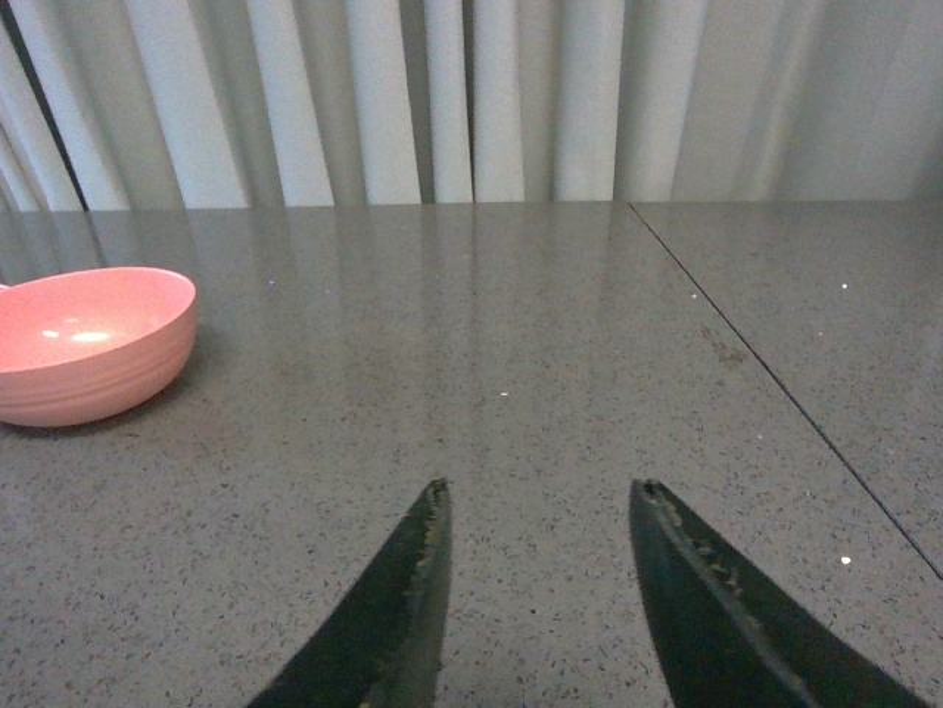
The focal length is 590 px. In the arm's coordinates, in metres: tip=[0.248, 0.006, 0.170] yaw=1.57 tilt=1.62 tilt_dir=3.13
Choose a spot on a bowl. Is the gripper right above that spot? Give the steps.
Bowl: pixel (83, 375)
Where the gripper would land: below the picture
Offset right in the picture ~ -0.199 m
Offset up in the picture ~ 0.170 m
Picture right, in the arm's axes = (cos(yaw), sin(yaw)) = (cos(1.57), sin(1.57)) = (0.001, 1.000)
Picture up, in the arm's axes = (-sin(yaw), cos(yaw)) = (-1.000, 0.001)
Move = offset right * picture right + offset up * picture up = -0.199 * (0.001, 1.000) + 0.170 * (-1.000, 0.001) = (-0.170, -0.199) m
New position = tip + move = (0.248, 0.006) + (-0.170, -0.199) = (0.078, -0.193) m
Distance to move = sqrt((-0.170)**2 + (-0.199)**2) = 0.262 m
Lined up (within 0.02 m)? 0.262 >= 0.02, so no
